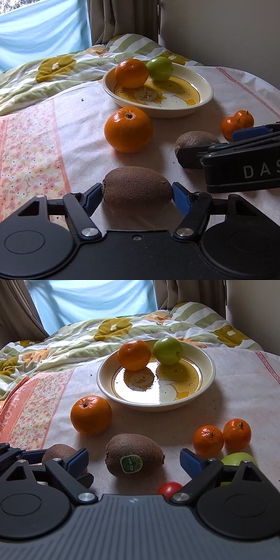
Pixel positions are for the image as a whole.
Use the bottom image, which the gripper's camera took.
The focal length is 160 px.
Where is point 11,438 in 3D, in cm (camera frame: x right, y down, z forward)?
(-25.6, 4.2, 24.5)

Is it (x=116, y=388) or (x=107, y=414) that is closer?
(x=107, y=414)

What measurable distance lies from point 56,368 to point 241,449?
888mm

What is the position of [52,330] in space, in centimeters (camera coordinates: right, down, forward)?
(-91.3, -93.3, 130.5)

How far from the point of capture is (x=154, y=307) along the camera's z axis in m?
1.219

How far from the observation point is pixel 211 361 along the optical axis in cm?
24.0

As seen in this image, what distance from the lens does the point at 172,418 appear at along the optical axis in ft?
0.738

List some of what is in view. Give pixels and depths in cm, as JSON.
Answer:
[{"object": "stickered kiwi", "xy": [134, 455], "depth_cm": 15.4}, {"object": "red tomato", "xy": [170, 488], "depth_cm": 14.4}, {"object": "cream plate", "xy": [209, 383], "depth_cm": 20.6}, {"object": "flowered quilt", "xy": [66, 342], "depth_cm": 90.3}, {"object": "green apple", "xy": [167, 350], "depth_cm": 26.1}]

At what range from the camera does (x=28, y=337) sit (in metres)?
1.167

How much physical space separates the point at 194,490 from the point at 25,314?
1.724 metres

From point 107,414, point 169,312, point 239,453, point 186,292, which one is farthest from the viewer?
point 169,312

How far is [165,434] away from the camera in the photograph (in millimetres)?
211

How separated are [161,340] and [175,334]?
1.861 ft

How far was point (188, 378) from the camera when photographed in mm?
263

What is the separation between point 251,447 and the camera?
0.570ft

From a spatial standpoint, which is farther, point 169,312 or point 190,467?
point 169,312

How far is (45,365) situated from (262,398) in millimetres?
988

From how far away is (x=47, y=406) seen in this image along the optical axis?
0.286 m
